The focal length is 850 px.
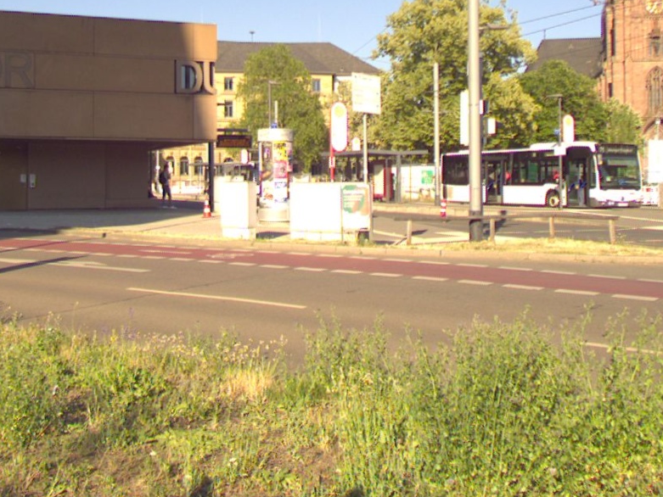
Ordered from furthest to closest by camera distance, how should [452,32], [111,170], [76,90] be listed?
[452,32], [111,170], [76,90]

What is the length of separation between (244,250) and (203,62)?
18.1 m

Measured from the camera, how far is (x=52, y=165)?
34.7 meters

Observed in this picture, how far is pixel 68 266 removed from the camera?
47.0ft

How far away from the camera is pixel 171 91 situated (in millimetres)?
33147

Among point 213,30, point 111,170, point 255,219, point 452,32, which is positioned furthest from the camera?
point 452,32

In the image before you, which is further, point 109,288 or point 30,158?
point 30,158

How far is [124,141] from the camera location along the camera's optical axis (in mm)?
32565

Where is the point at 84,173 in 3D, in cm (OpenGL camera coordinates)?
(-1062, 308, -3534)

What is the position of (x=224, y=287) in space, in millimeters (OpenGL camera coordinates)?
(-1487, -519, -11656)

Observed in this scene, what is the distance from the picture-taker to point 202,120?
33771 millimetres

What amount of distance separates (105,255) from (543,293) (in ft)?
28.9

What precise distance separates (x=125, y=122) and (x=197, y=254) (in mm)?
17686

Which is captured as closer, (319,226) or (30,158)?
(319,226)

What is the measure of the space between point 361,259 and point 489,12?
69719mm

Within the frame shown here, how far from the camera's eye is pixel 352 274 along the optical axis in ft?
43.0

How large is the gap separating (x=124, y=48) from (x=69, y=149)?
543cm

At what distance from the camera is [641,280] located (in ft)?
41.9

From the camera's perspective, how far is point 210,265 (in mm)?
14560

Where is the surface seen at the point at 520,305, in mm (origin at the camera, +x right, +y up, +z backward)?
(2168, -626, -10253)

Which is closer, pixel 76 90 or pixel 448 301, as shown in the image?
pixel 448 301

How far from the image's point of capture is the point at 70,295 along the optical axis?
1101 centimetres

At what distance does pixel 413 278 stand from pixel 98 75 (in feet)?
75.1
